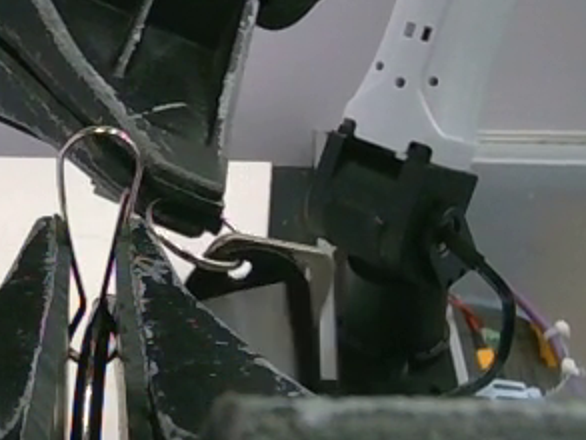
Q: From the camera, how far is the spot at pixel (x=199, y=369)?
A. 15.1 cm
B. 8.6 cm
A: B.
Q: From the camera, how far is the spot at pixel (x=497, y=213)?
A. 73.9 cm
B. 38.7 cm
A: A.
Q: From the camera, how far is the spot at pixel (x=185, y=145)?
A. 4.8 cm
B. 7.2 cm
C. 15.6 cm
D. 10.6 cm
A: C.
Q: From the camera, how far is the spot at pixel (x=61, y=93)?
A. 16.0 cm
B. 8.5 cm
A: A.
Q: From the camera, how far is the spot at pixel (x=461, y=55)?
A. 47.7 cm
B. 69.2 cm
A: A.
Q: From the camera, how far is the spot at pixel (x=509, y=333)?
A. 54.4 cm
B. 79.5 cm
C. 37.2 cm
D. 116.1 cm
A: A.
